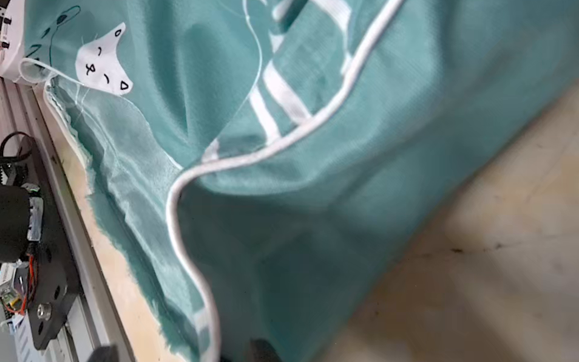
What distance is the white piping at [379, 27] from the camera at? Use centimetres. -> In this image, the depth of the white piping at [379, 27] is roughly 8.3 cm.
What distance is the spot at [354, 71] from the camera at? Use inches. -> The depth of the spot at [354, 71] is 3.4 in.
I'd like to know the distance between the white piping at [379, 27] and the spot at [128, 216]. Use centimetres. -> The estimated distance from the spot at [128, 216] to the white piping at [379, 27] is 19.4 cm.
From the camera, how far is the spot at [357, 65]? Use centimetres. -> The range from the camera to the spot at [357, 65] is 8.7 cm.
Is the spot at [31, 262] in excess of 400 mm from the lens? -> Nope
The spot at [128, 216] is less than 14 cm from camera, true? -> Nope
